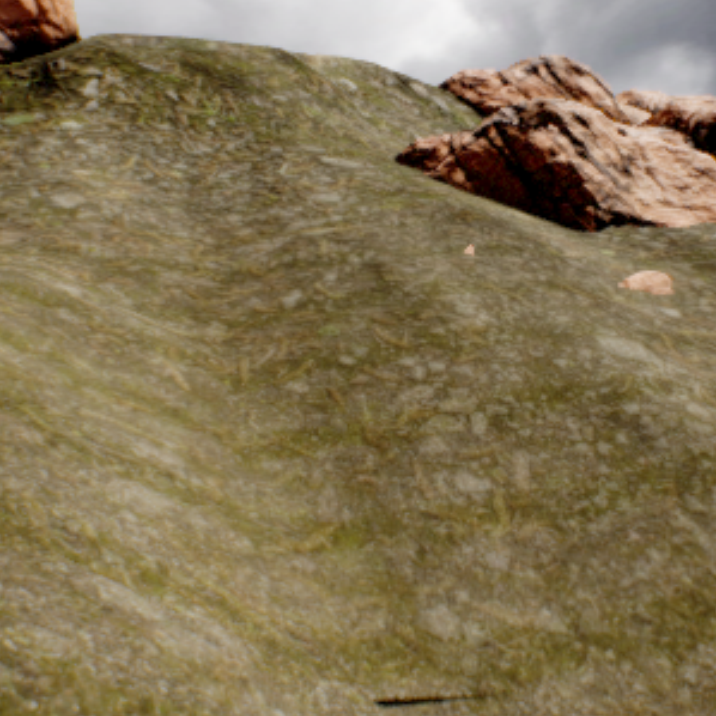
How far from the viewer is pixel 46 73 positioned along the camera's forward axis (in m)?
43.2

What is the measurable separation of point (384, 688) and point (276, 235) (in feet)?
66.7

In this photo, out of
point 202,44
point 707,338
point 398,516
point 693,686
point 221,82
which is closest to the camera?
point 693,686

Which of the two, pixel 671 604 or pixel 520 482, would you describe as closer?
pixel 671 604

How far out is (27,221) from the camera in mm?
29191

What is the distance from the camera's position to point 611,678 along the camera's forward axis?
1375 cm

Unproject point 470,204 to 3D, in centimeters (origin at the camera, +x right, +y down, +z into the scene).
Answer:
(503, -682, 3297)

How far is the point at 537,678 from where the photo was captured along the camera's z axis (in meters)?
13.8

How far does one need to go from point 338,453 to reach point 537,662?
6863 millimetres

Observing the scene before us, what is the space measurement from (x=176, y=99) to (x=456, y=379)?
2933 centimetres

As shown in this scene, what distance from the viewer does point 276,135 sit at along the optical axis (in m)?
41.4

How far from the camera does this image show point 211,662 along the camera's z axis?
12.2m

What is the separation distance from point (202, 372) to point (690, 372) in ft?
45.4

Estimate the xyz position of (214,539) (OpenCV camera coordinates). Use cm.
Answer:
(-246, 318, 1532)

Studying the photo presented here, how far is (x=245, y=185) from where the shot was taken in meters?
36.0

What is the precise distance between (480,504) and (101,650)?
8574 mm

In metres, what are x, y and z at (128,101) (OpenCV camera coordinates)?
(-11.99, -13.82, 41.74)

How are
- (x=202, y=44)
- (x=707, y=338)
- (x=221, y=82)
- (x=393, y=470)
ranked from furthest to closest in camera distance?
(x=202, y=44) → (x=221, y=82) → (x=707, y=338) → (x=393, y=470)

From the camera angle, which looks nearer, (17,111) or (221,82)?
(17,111)

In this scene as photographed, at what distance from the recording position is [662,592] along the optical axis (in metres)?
15.1

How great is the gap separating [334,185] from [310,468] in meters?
19.7

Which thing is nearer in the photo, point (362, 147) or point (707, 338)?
point (707, 338)

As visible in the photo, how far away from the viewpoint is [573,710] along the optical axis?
13.3 m
